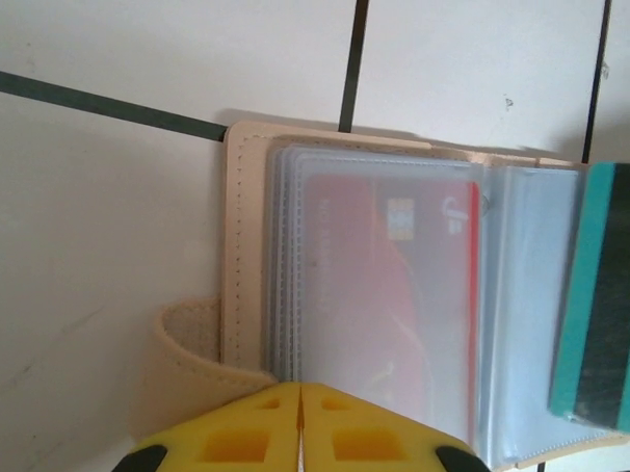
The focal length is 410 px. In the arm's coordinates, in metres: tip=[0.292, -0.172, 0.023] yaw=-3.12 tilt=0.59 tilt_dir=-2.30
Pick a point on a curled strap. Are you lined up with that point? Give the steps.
Curled strap: at (188, 343)
Where the gripper would land: (278, 381)
Error right in the image ~ -0.023 m
Error up in the image ~ 0.012 m
Image right, in the arm's axes = (cos(yaw), sin(yaw)) = (cos(-3.12), sin(-3.12)) = (-1.000, -0.022)
Image up, in the arm's axes = (-sin(yaw), cos(yaw)) = (0.022, -1.000)
Move = error right * image right + error up * image up = -0.023 * (-1.000, -0.022) + 0.012 * (0.022, -1.000) = (0.023, -0.011) m
New position = tip + move = (0.292, -0.172) + (0.023, -0.011) = (0.315, -0.183) m
Distance to move = sqrt(0.023**2 + (-0.011)**2) = 0.025 m
Lined up (within 0.02 m)? 0.025 >= 0.02, so no
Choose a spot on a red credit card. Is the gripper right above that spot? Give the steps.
Red credit card: at (391, 270)
Where the gripper would land: (278, 381)
Error right in the image ~ 0.030 m
Error up in the image ~ 0.028 m
Image right, in the arm's axes = (cos(yaw), sin(yaw)) = (cos(-3.12), sin(-3.12)) = (-1.000, -0.022)
Image up, in the arm's axes = (-sin(yaw), cos(yaw)) = (0.022, -1.000)
Move = error right * image right + error up * image up = 0.030 * (-1.000, -0.022) + 0.028 * (0.022, -1.000) = (-0.029, -0.029) m
New position = tip + move = (0.292, -0.172) + (-0.029, -0.029) = (0.263, -0.201) m
Distance to move = sqrt((-0.029)**2 + (-0.029)**2) = 0.041 m
Lined up (within 0.02 m)? 0.041 >= 0.02, so no
